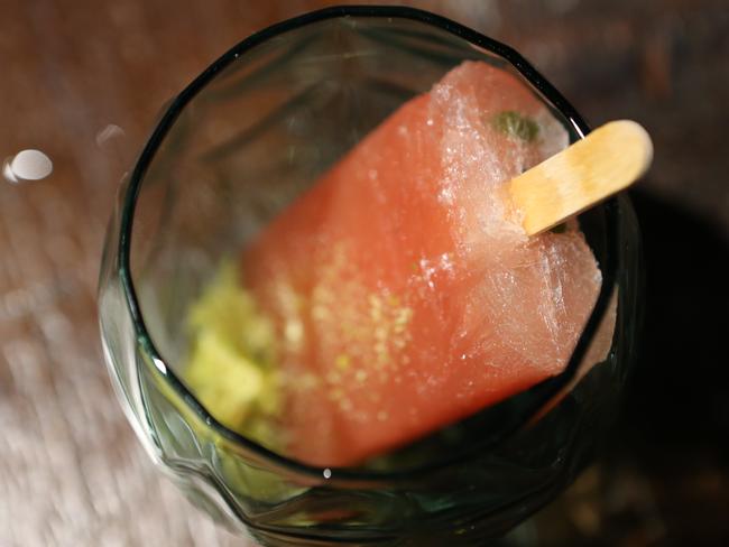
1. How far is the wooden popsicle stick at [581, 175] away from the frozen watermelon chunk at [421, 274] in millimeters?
42 millimetres
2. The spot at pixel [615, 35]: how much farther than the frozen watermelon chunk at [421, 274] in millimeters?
65 millimetres
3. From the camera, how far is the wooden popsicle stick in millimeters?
221 millimetres
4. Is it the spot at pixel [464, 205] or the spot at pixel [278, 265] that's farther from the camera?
the spot at pixel [278, 265]
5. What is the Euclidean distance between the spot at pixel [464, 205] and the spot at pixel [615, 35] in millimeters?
95 millimetres
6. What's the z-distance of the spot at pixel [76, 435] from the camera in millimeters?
294 millimetres
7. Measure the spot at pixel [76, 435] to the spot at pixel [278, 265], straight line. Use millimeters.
57 millimetres
